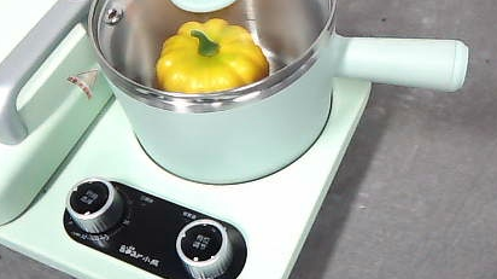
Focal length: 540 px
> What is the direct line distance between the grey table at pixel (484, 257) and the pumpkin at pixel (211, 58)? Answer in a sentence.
Taking depth into account, the grey table at pixel (484, 257) and the pumpkin at pixel (211, 58) are 238 mm apart.
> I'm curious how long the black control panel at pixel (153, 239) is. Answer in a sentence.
The object referred to as the black control panel at pixel (153, 239) is roughly 124 mm long.
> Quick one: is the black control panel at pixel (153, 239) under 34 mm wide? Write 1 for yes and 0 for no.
0
